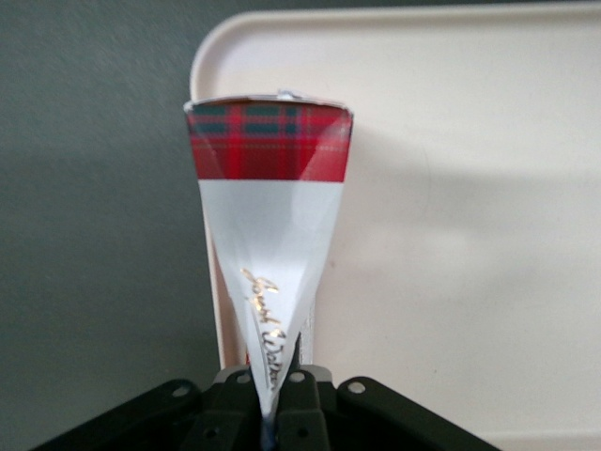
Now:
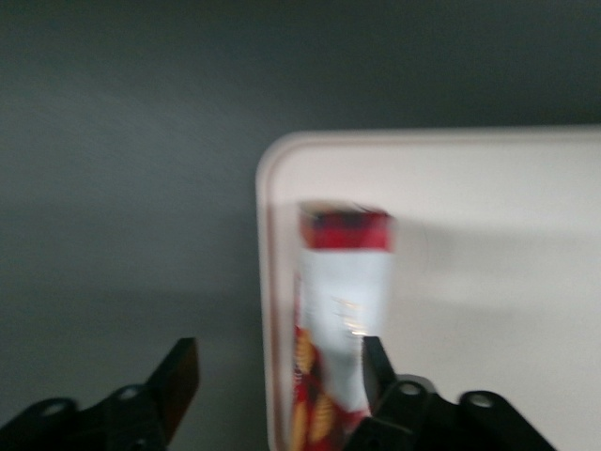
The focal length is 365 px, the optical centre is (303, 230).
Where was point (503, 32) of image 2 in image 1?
out of view
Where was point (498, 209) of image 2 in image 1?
[528, 129]
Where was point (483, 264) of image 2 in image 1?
[500, 206]
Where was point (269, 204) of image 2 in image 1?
hidden
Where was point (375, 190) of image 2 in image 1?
[358, 98]
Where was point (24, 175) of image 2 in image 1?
out of view
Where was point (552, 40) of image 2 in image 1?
out of view
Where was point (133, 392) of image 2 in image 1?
on the gripper
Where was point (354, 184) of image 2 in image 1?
[329, 90]
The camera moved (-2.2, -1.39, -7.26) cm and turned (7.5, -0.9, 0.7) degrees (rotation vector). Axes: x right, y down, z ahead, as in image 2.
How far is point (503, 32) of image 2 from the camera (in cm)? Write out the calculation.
Same point in image 1: out of view, so can't triangulate
Estimated depth: about 25.6 cm
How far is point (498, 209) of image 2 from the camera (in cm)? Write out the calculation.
Same point in image 1: (528, 129)
Lens distortion: small
Without the rotation = (528, 129) rotated by (-7.5, 0.9, -0.7) degrees = (529, 176)
Disparity in y = 176 - 209 = -33 px
Pixels from centre = 176 - 230 = -54 px
Depth = (focal length * move down - pixels from centre * move ahead) / disparity = (365 * (-1.39) - (-54) * (-7.26)) / (-33) = (-507.35 - 392.04) / (-33) = -899.39 / (-33) = 27.3 cm
